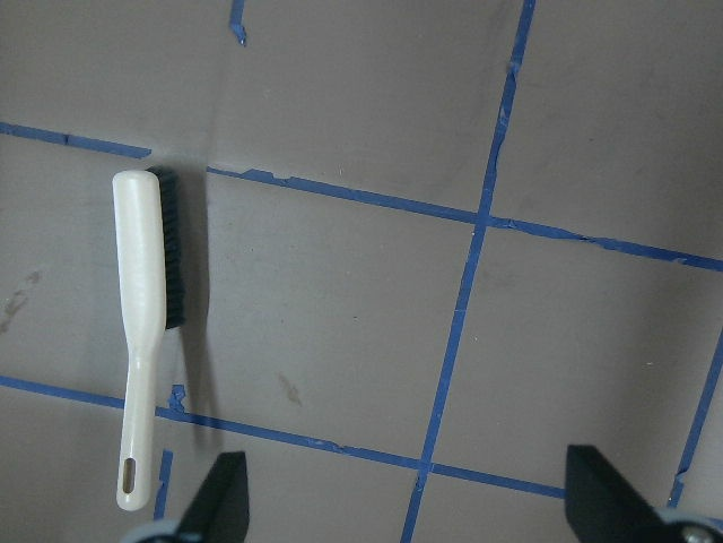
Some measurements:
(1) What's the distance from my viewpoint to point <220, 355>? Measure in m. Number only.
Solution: 0.497
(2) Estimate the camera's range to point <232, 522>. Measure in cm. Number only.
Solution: 12.9
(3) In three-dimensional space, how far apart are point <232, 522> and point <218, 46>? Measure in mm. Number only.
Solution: 424
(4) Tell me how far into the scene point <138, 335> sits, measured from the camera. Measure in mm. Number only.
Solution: 440
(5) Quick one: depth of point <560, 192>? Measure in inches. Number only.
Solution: 18.1
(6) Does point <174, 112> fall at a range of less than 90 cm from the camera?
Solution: Yes.
